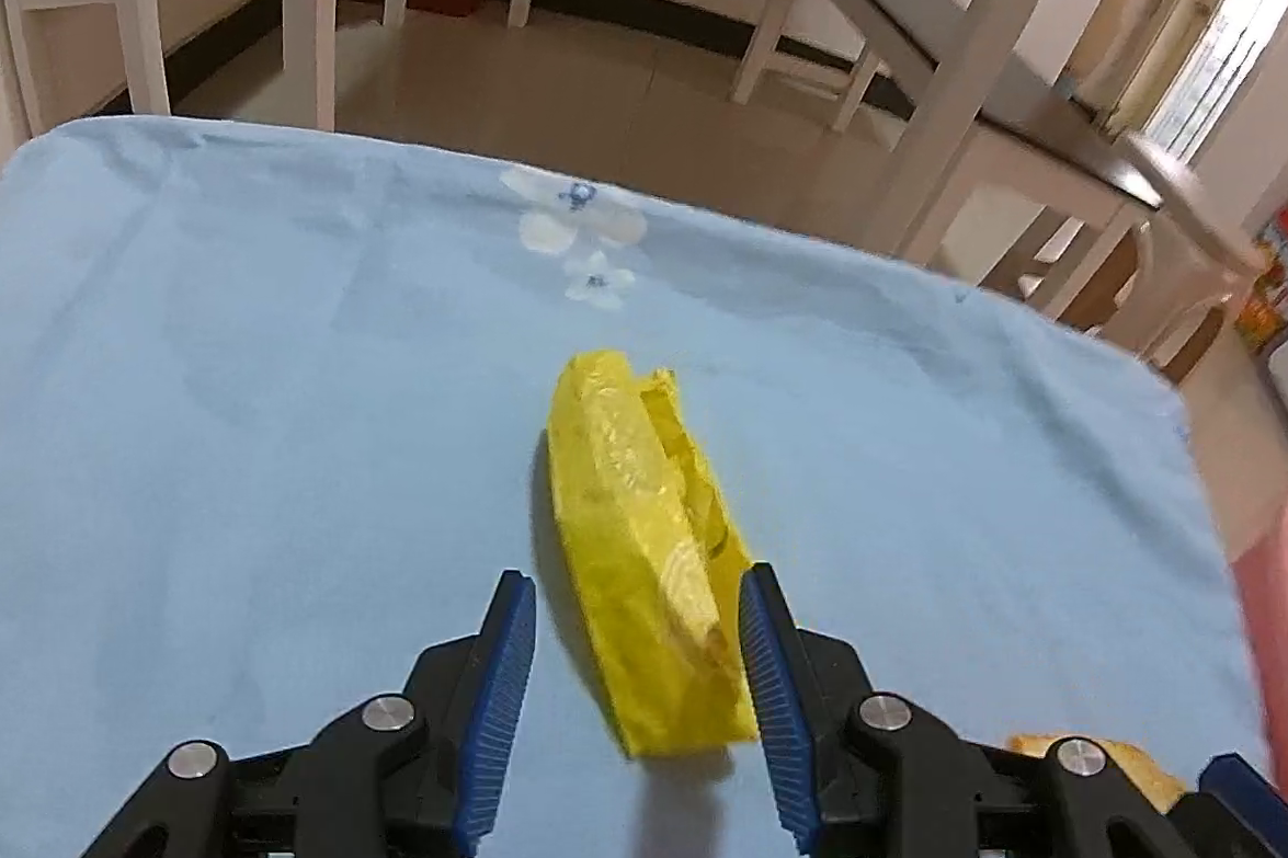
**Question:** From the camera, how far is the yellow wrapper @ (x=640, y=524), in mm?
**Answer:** 140

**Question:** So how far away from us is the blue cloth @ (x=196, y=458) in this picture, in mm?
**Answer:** 144

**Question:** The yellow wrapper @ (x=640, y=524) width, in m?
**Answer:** 0.039

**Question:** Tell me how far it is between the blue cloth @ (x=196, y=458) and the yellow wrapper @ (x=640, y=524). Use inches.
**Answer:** 4.4

